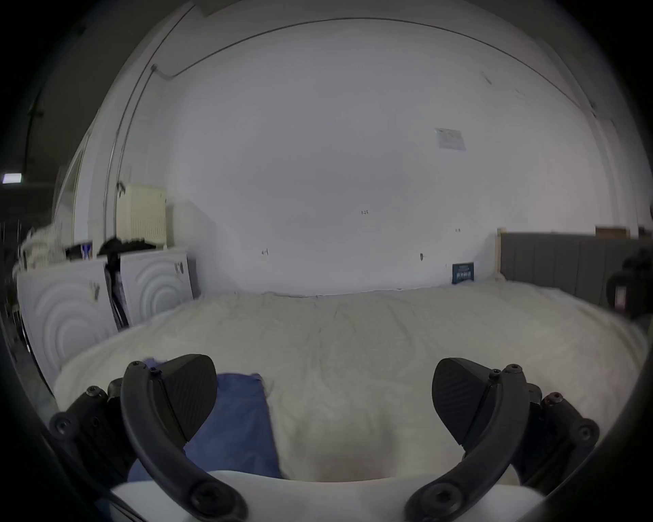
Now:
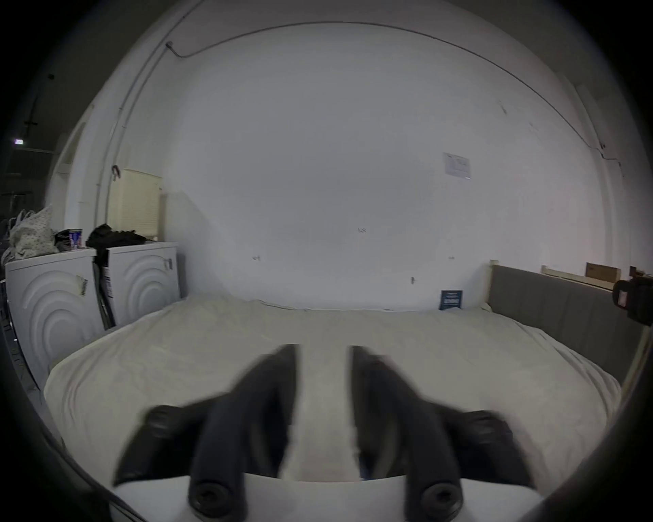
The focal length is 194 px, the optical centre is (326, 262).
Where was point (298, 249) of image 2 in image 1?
[304, 238]
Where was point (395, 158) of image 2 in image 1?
[387, 140]
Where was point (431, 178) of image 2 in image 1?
[426, 154]
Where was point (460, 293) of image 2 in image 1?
[471, 265]
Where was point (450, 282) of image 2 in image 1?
[459, 255]
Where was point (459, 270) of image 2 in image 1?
[467, 242]
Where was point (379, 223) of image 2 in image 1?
[381, 203]
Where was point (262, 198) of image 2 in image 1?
[263, 194]
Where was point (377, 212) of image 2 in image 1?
[377, 193]
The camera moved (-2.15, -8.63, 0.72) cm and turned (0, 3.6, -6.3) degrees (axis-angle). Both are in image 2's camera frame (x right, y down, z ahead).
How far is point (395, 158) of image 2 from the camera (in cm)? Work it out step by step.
Same point in image 1: (387, 140)
Lens distortion: too large to triangulate
Depth by eye ≈ 104.9 cm
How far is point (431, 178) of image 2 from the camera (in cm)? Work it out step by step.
Same point in image 1: (426, 154)
Lens distortion: too large to triangulate
Depth by eye ≈ 104.6 cm
